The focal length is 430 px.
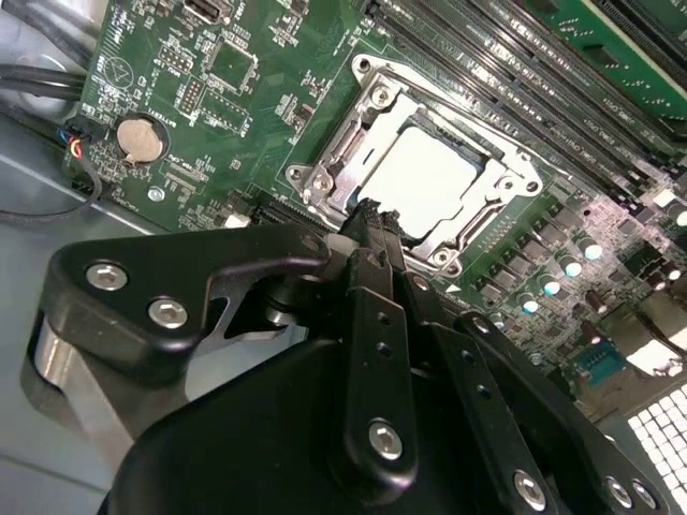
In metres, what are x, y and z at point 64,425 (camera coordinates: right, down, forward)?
(-0.051, 0.031, 0.077)

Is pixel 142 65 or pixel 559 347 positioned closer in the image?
pixel 142 65

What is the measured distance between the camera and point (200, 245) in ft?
0.291

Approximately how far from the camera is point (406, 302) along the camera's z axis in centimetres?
11.5

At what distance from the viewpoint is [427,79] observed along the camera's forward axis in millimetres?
172

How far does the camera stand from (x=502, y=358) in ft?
0.346

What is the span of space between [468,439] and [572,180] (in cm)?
16.1

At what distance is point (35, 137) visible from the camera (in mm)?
207

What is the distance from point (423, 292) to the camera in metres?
0.120

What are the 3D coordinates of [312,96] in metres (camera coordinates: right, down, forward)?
(-0.012, -0.067, 0.179)

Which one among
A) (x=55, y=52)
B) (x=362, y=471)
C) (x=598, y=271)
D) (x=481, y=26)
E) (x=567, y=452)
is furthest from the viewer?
(x=598, y=271)

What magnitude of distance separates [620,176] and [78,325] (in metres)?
0.210

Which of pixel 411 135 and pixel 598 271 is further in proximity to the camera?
pixel 598 271

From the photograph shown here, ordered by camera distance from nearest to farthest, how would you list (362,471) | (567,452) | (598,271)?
(362,471) → (567,452) → (598,271)

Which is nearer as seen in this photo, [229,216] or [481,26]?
[481,26]

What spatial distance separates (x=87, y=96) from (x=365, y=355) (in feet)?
0.587

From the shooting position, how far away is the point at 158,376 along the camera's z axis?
68 mm

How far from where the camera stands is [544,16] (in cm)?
15.0

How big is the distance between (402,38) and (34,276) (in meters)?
0.168

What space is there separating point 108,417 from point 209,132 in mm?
150

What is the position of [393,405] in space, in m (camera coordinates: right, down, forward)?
(0.008, 0.024, 0.069)

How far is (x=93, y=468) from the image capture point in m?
0.125

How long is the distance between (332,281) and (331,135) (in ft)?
0.313
